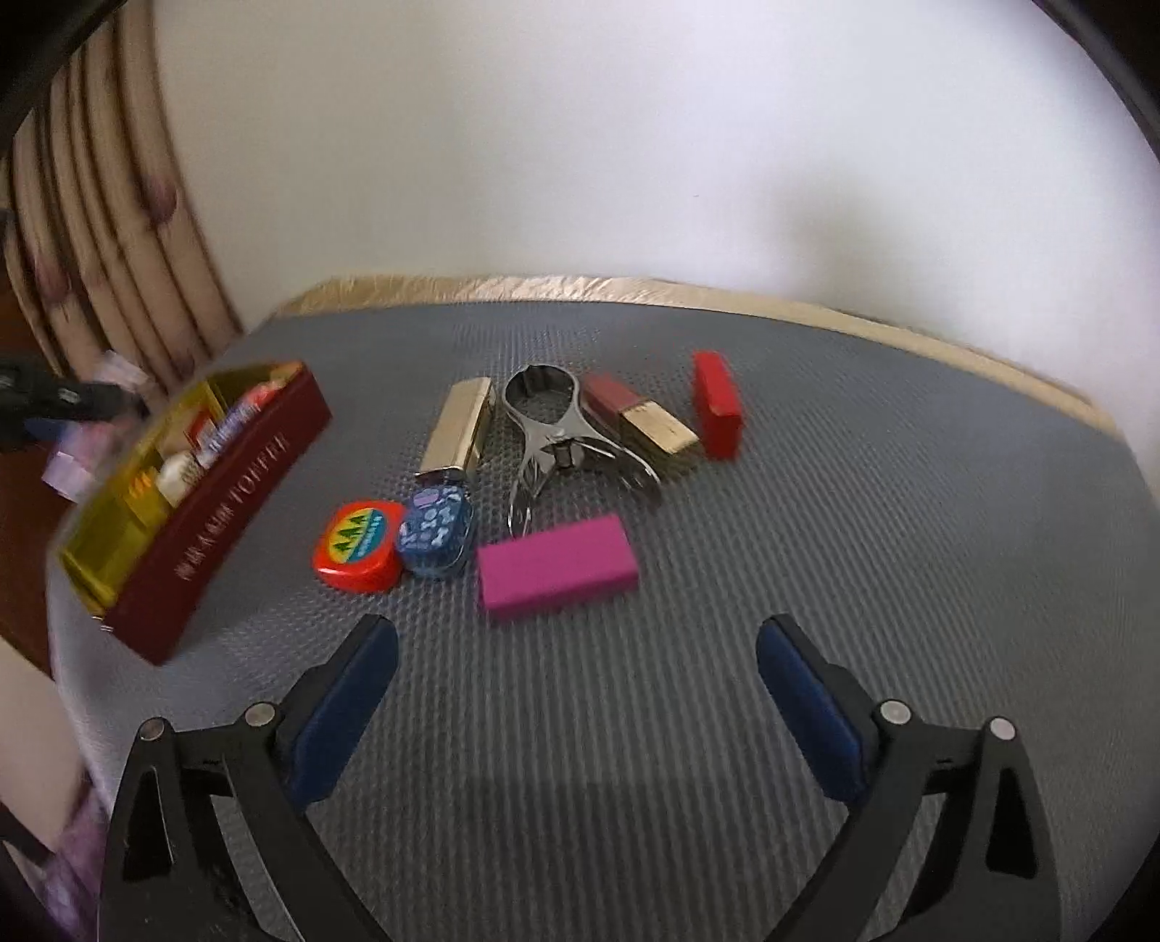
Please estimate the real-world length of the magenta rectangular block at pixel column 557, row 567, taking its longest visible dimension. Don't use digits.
seven centimetres
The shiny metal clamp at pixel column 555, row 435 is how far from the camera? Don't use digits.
twenty-four centimetres
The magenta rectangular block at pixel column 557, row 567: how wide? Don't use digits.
four centimetres
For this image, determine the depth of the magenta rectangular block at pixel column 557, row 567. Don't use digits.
nineteen centimetres
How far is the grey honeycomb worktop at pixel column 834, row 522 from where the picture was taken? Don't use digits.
twenty-two centimetres
